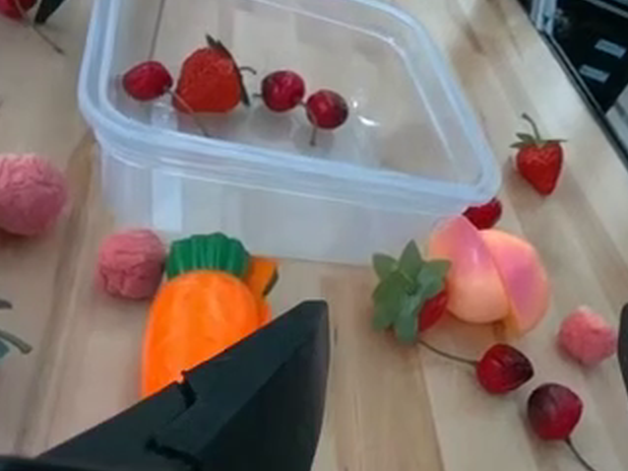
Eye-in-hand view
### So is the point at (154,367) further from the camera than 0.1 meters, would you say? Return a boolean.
true

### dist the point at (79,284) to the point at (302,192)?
approximately 0.087 meters

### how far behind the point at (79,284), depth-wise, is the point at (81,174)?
approximately 0.039 meters

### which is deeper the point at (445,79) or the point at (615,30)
the point at (615,30)

